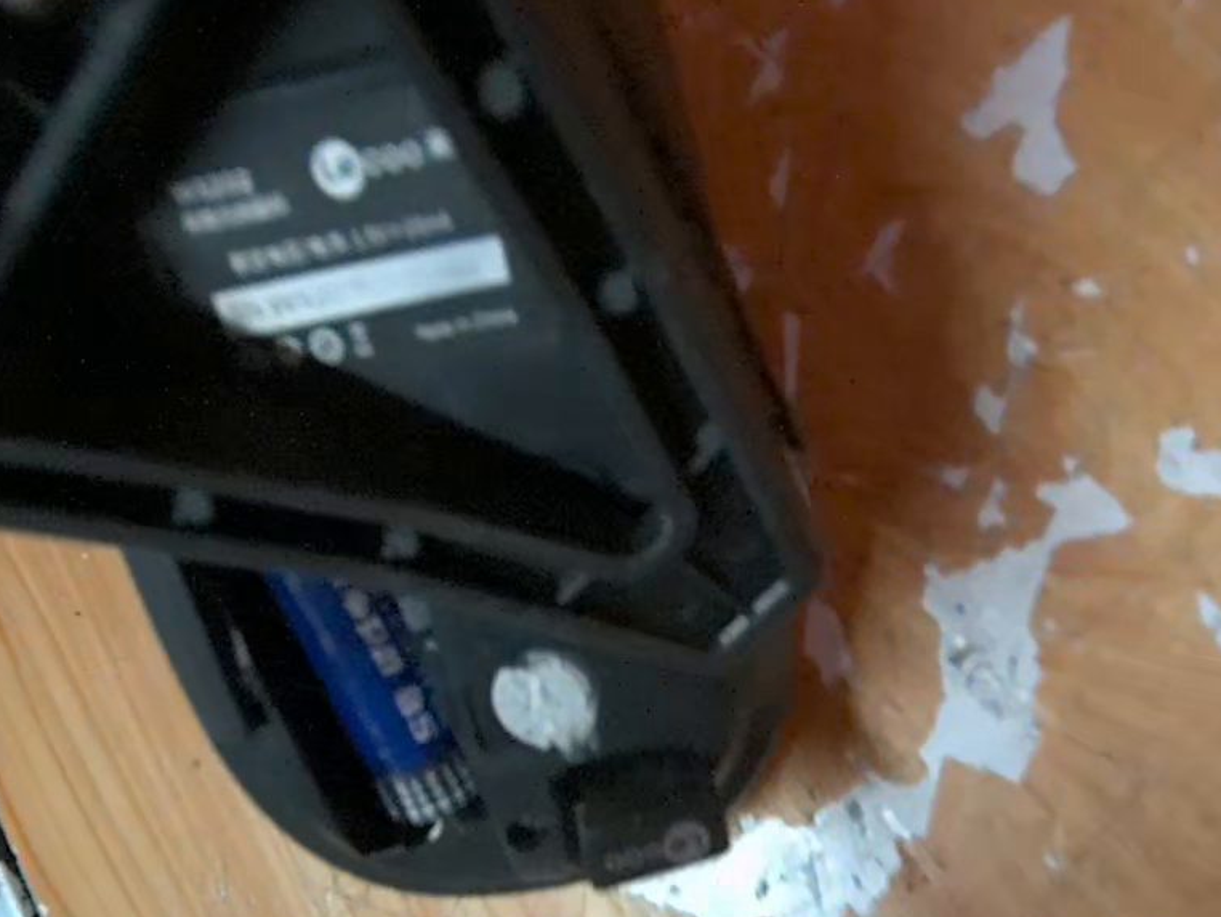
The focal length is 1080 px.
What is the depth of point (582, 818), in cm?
10.6
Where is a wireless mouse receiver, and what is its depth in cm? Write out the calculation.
Position in the image: (641, 824)
Endpoints: (575, 831), (713, 795)
Size in the image = sqrt((713 - 575)**2 + (831 - 795)**2) = 143 px
Actual size ~ 1.4 cm
Distance from the camera = focal length * actual size / size in the image = 1080 * 1.4 / 143 = 10.6 cm
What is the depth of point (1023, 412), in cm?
11.5
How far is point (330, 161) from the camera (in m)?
0.07
